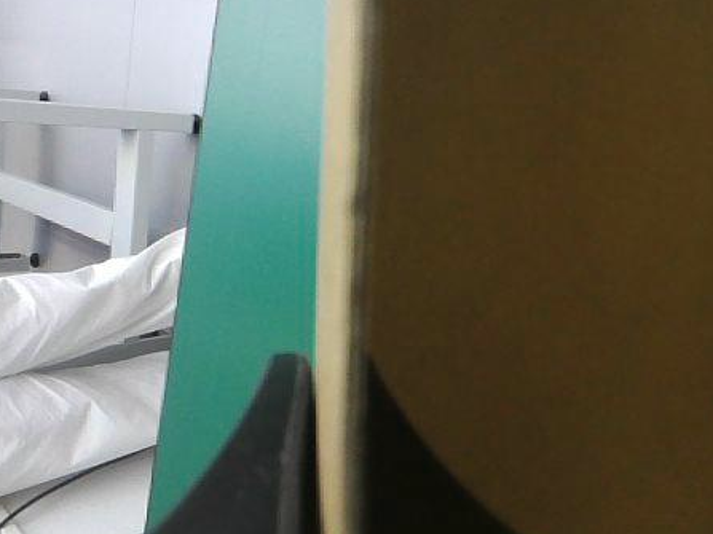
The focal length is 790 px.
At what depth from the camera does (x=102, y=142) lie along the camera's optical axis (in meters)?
2.172

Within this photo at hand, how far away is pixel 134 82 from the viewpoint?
2.082m

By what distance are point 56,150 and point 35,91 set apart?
33.7 cm

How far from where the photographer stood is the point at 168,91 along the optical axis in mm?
1957

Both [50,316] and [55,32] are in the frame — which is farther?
[55,32]

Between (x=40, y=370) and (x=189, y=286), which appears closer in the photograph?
(x=189, y=286)

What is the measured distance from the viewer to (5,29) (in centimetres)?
276.2

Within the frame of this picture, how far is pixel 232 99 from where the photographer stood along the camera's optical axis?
486mm

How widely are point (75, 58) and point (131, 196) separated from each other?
2.802 ft

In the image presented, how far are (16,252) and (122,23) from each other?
1.023 meters

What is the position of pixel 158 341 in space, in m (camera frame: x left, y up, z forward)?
(0.418, -0.158, 1.666)

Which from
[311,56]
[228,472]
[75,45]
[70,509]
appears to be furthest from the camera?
[75,45]

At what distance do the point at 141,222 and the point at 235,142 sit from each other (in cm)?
134.8

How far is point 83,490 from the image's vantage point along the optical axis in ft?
4.683

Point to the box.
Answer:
(576, 212)

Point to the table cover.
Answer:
(263, 99)

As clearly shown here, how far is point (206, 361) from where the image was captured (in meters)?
0.514

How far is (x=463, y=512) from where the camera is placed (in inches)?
3.06

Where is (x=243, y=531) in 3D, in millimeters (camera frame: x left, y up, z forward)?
(10, -24, 74)
